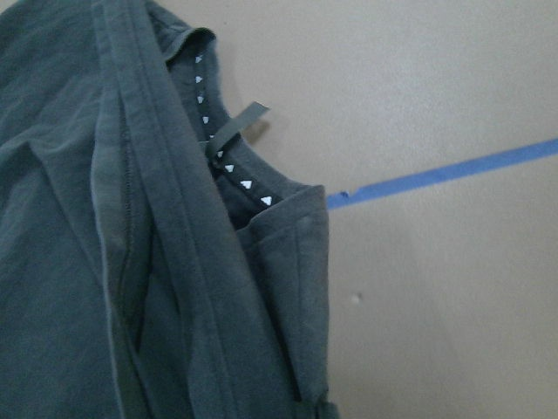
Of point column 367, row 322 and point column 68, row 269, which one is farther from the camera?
point column 68, row 269
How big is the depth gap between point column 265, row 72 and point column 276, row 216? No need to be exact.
96 millimeters
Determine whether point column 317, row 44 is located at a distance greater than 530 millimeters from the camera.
no
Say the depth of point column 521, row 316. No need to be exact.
198 millimeters
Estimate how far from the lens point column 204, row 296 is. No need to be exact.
190 millimeters
